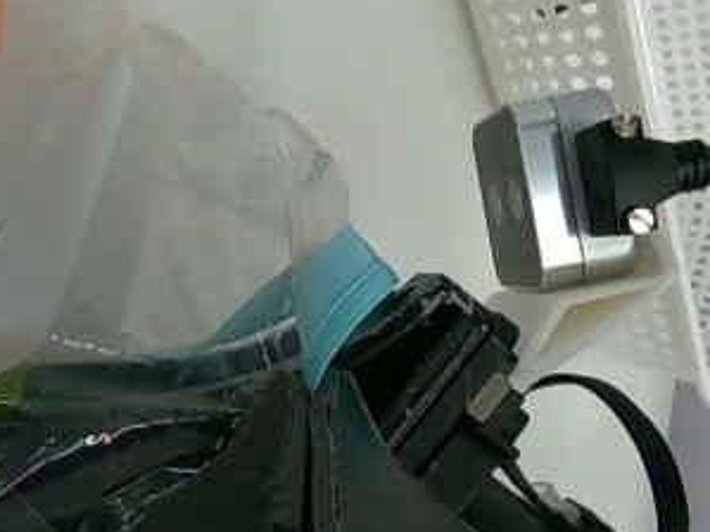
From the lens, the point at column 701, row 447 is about 75 cm away.
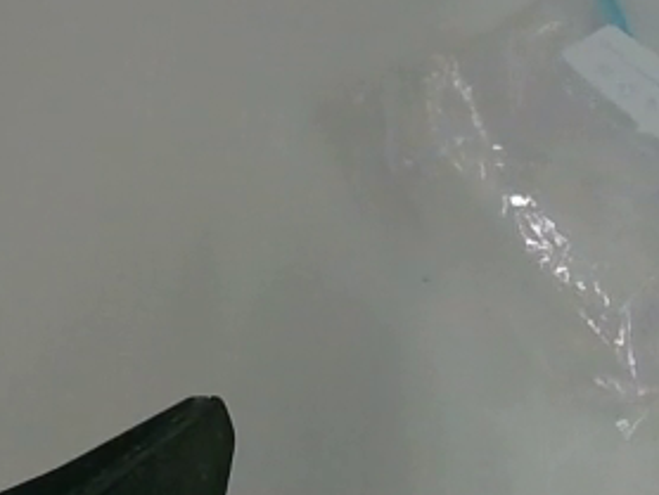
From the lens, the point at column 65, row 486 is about 11 cm away.
